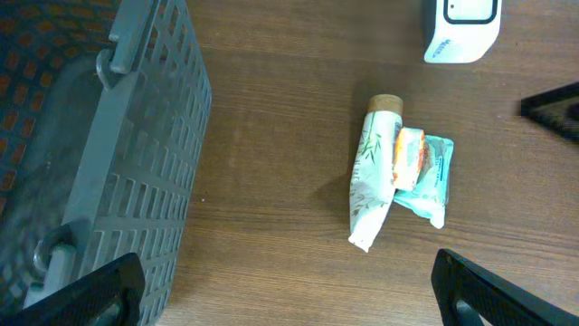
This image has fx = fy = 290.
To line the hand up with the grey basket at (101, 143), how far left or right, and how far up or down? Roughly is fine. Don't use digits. One hundred nine millimetres left and eight millimetres up.
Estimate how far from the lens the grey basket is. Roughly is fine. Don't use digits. One hundred seventy millimetres.
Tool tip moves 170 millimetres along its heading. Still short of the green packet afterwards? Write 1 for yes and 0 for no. 1
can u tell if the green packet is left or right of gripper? Right.
